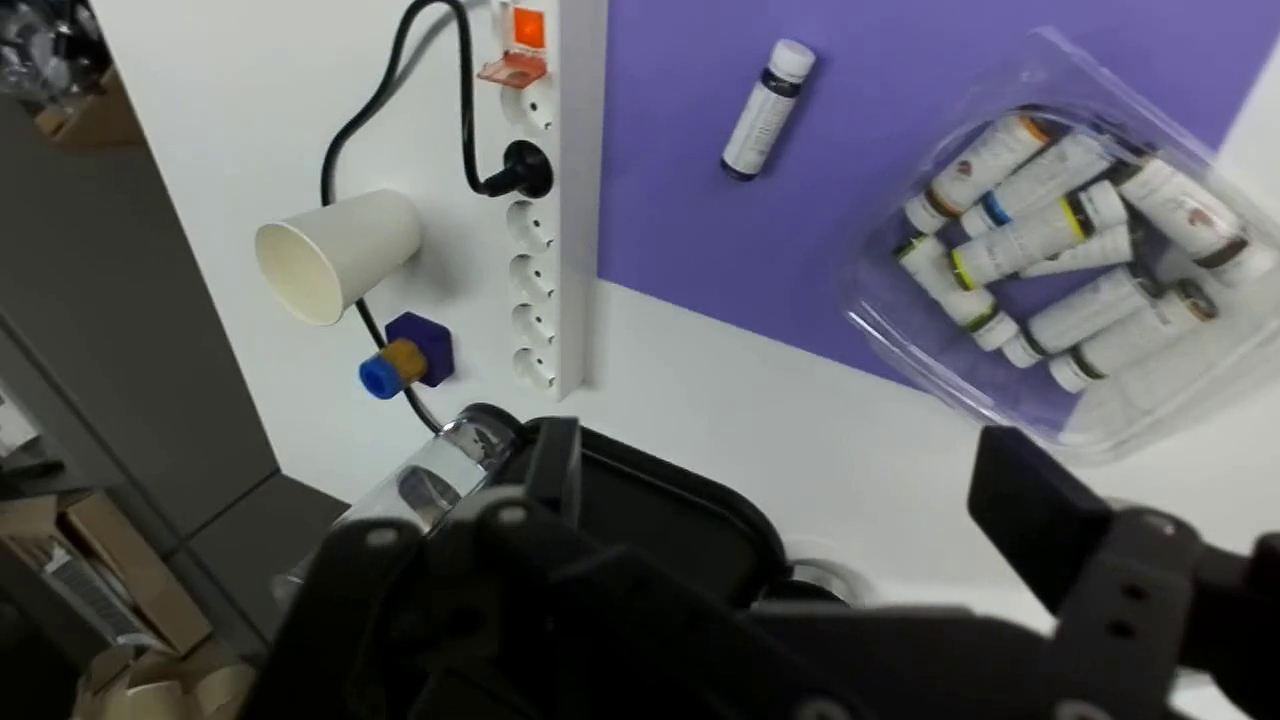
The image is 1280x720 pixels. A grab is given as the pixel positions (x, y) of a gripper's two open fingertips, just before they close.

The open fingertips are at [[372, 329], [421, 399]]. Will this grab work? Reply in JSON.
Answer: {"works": true}

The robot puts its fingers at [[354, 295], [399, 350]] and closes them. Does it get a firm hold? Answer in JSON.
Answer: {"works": false, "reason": "finger_hits_object"}

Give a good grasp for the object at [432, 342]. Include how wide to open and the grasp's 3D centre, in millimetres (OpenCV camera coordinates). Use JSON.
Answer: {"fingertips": [[376, 338], [420, 391]], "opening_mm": 61, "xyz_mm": [-224, 1, 668]}

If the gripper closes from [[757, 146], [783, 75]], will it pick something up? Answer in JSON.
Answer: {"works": false, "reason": "too_narrow"}

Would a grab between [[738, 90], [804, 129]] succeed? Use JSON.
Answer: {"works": true}

